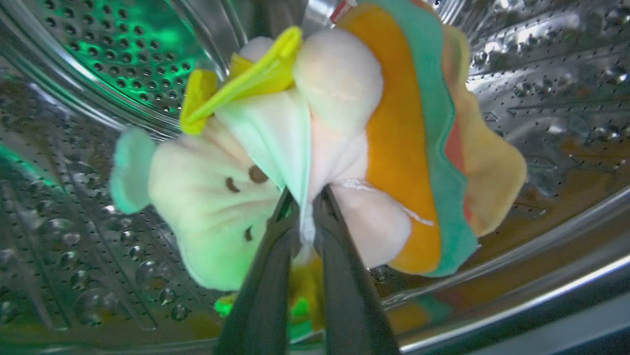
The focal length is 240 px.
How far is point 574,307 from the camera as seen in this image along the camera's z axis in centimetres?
9.4

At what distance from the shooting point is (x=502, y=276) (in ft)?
0.394

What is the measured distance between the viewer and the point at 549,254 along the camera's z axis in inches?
4.53

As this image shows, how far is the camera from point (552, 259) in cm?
11.2

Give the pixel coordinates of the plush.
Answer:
[315, 148]

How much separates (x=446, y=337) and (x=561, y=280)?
57 millimetres

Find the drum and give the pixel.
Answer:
[99, 74]

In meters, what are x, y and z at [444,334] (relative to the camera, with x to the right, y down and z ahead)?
(0.063, 0.077, 0.110)

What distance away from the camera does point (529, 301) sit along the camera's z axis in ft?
0.337

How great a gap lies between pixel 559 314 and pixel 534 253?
0.111 feet

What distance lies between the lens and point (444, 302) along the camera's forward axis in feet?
0.405

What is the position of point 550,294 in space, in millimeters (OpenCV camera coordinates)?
(106, 54, 100)

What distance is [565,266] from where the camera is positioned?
0.104 metres

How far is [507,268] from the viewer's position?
0.123m
